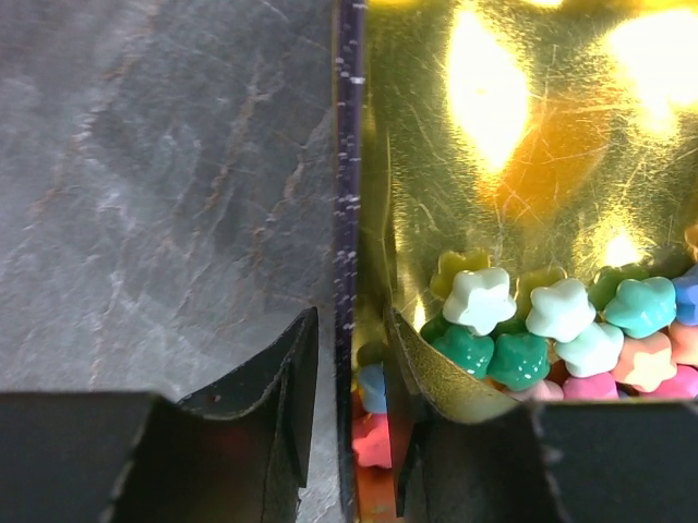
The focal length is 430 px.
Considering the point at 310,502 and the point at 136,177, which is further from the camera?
the point at 310,502

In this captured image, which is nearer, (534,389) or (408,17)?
(408,17)

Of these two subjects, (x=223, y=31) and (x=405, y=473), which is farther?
(x=223, y=31)

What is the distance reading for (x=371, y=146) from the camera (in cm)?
13.4

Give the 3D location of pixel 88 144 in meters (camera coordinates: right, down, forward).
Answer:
(-0.082, -0.037, 0.131)

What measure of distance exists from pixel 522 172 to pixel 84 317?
0.16 m

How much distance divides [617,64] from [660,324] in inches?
3.55

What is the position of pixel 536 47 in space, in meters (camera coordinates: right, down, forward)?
(0.054, -0.064, 0.125)

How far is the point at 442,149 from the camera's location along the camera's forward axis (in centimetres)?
13.5

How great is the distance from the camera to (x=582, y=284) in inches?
5.82

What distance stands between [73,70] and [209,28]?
0.137 ft

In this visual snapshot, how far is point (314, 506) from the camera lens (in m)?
0.20

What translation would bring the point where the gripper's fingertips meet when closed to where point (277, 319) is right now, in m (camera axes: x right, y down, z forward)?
(-0.027, 0.003, 0.009)

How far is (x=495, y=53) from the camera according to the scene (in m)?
0.13

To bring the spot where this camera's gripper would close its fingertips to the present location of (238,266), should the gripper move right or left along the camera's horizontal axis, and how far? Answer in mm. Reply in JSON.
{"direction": "left", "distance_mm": 39}

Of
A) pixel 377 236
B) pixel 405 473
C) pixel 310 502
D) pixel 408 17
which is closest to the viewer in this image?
pixel 405 473

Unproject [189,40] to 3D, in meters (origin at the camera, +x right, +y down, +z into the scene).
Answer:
(-0.048, -0.064, 0.123)

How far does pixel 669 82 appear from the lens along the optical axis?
132mm

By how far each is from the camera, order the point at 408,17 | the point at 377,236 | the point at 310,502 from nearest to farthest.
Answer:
1. the point at 408,17
2. the point at 377,236
3. the point at 310,502

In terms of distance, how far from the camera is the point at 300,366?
0.10 metres

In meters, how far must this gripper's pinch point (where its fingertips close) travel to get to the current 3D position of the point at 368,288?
0.01

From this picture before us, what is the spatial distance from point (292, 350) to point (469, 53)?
9.9cm

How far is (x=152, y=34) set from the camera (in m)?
0.12

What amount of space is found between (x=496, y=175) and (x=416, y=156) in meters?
0.03

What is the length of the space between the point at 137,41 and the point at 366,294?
10.5 cm

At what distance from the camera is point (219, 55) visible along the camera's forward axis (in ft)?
0.41

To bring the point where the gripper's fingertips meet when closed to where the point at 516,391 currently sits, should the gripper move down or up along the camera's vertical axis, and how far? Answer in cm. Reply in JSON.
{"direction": "down", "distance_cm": 3.0}
